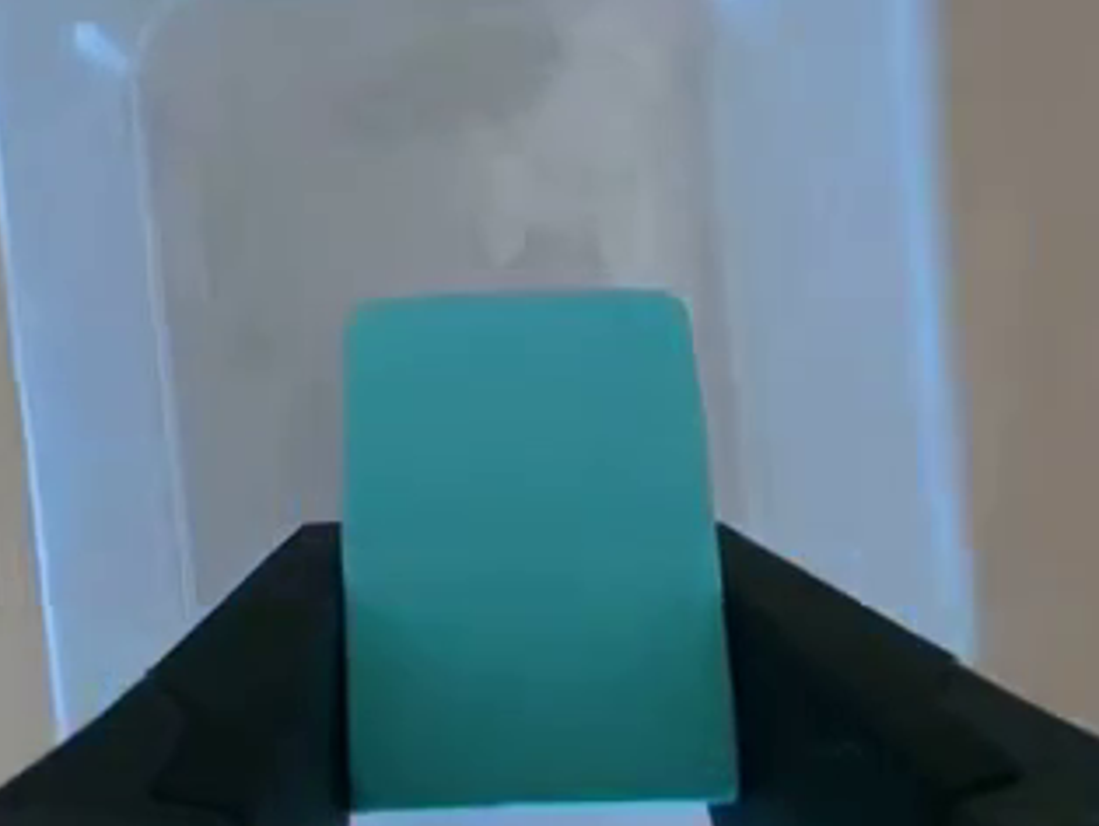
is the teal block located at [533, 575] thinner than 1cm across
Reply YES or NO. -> NO
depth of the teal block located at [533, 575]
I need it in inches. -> It's roughly 3.4in from the lens.
